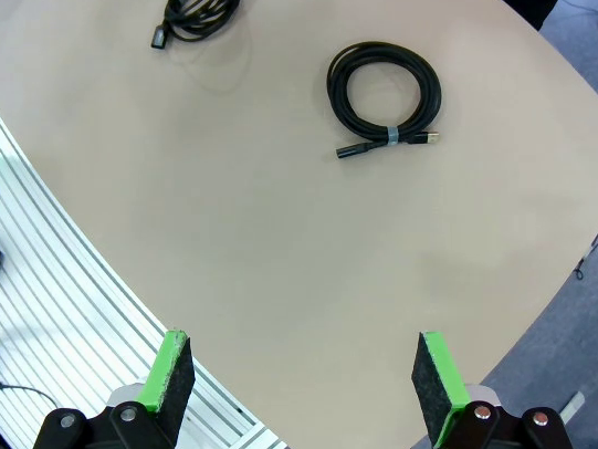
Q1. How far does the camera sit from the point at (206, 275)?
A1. Close to 437 millimetres.

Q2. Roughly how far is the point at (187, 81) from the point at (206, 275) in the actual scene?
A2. Just about 233 millimetres.

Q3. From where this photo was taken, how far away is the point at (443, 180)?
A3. I'd say 424 millimetres.

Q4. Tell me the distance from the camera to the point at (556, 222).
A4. Approximately 411 millimetres.

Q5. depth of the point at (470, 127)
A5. Close to 425 millimetres.

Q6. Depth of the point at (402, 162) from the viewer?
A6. Roughly 428 millimetres.

